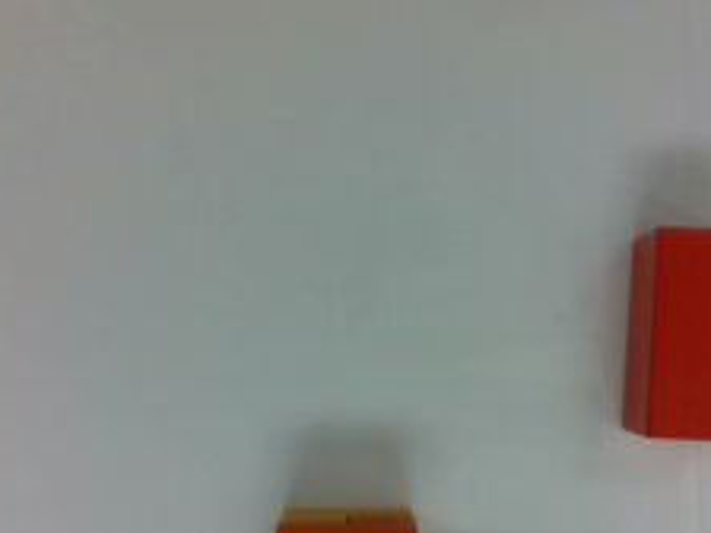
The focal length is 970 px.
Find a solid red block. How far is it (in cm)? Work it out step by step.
Location: (690, 363)
Edge pixels: (686, 435), (697, 229)
Size in pixels = √((697 - 686)² + (435 - 229)²) = 206 px
Real size ≈ 5.7 cm
Depth = focal length × real size / size in pixels = 970 × 5.7 / 206 = 26.8 cm
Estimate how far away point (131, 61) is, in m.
0.299
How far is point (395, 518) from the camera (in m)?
0.281
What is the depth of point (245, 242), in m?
0.297
